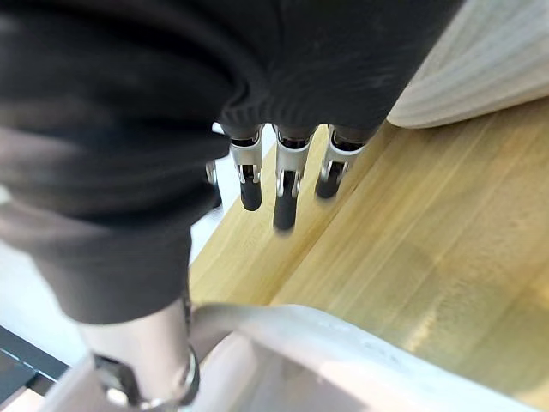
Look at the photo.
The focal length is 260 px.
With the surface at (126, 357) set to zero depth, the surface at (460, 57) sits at 6.0 centimetres.
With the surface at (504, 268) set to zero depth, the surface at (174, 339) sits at -2.2 centimetres.
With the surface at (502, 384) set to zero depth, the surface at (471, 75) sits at 4.4 centimetres.
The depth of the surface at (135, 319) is 6.1 centimetres.
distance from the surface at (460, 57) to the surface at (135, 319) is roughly 17.0 centimetres
